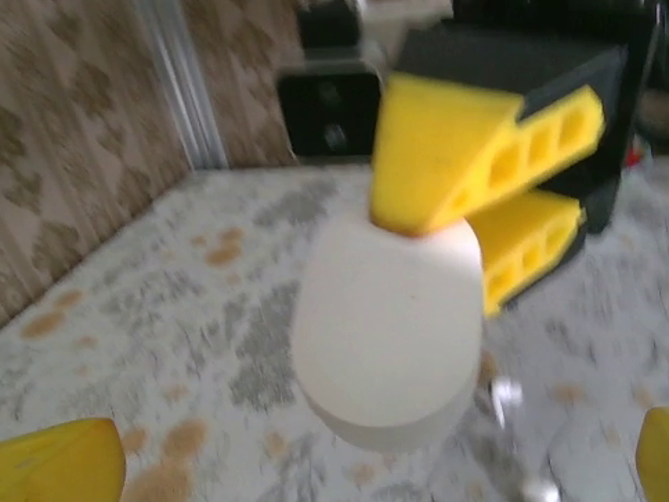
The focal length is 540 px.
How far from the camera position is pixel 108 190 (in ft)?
2.249

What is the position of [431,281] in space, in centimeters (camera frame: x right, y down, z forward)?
(2.1, 0.6, 11.4)

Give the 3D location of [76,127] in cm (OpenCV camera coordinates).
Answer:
(-29.8, -14.3, 63.8)

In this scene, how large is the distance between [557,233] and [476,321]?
67 mm

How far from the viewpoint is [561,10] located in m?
0.145

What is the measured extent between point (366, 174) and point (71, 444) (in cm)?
62.4

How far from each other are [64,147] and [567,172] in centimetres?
59.9

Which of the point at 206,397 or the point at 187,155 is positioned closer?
the point at 206,397

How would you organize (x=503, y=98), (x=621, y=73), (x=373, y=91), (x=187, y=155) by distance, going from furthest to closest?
(x=187, y=155), (x=373, y=91), (x=621, y=73), (x=503, y=98)

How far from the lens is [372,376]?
0.347 feet

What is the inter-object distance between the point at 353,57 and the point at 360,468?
242mm

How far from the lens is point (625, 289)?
16.23 inches

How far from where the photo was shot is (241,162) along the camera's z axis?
33.24 inches

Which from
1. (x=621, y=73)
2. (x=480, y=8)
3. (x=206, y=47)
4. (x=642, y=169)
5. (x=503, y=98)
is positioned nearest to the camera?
(x=503, y=98)

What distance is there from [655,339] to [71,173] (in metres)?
0.611

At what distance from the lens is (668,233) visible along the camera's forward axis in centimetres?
46.4

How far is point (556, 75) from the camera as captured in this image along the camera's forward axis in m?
0.119

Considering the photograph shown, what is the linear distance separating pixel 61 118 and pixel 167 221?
0.163 metres

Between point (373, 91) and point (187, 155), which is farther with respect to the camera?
point (187, 155)

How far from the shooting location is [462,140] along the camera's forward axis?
11.8 cm

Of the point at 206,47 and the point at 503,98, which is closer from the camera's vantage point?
the point at 503,98

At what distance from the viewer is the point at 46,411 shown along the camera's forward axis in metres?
0.428

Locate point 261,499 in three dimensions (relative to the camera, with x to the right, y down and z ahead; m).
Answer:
(-0.043, 0.148, 0.324)
